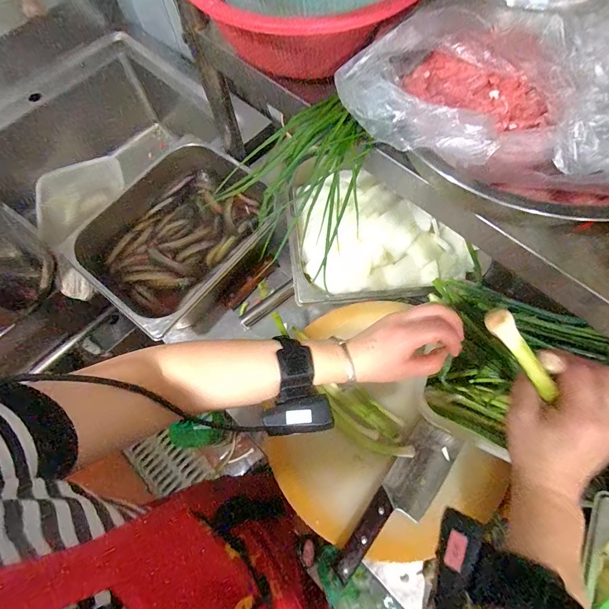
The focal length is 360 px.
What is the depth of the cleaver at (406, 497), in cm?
48.0
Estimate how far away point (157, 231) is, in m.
0.596
